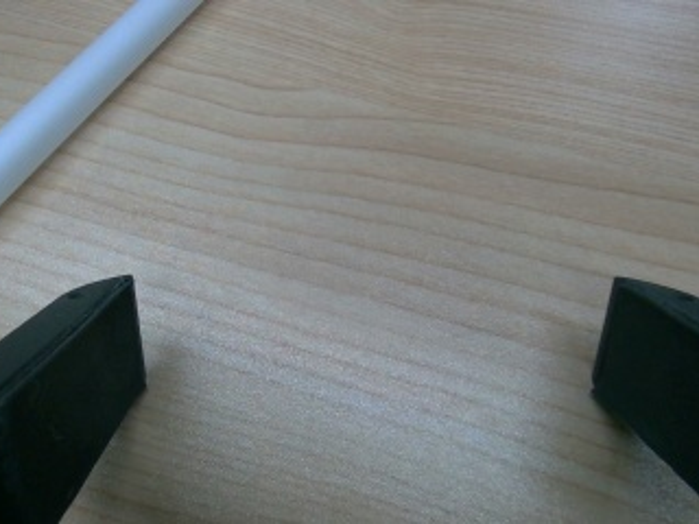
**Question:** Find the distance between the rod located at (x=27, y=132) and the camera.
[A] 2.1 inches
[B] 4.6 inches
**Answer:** B

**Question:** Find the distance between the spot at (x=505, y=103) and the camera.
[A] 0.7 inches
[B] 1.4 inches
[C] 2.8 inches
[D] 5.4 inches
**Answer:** D

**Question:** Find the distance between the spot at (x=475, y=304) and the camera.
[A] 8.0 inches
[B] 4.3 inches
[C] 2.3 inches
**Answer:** B

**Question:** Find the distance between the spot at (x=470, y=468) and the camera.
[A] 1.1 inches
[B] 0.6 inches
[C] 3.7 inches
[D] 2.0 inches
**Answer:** C

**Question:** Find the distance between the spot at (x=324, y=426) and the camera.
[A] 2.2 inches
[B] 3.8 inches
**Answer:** B

